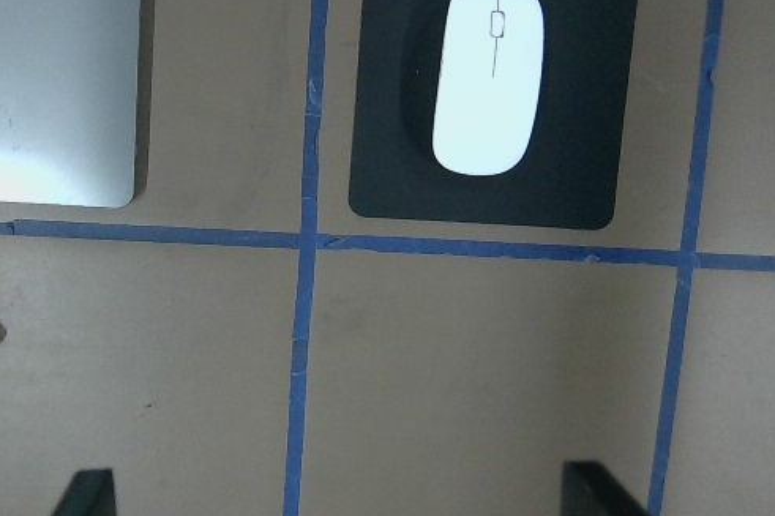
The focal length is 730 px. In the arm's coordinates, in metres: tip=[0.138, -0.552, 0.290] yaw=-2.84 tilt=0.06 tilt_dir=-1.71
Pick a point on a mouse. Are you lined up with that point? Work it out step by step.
Mouse: at (491, 44)
Spot straight below the gripper: (289, 282)
Gap right in the image ≈ 0.117 m
Gap up in the image ≈ 0.137 m
Image right, in the arm's axes = (cos(yaw), sin(yaw)) = (cos(-2.84), sin(-2.84)) = (-0.955, -0.297)
Image up, in the arm's axes = (-sin(yaw), cos(yaw)) = (0.297, -0.955)
Move = gap right × image right + gap up × image up = 0.117 × (-0.955, -0.297) + 0.137 × (0.297, -0.955) = (-0.071, -0.166) m
Goal = tip + move = (0.138, -0.552) + (-0.071, -0.166) = (0.067, -0.718) m
Distance to move = √((-0.071)² + (-0.166)²) = 0.181 m
Lined up (within 0.02 m)? 0.181 ≥ 0.02, so no
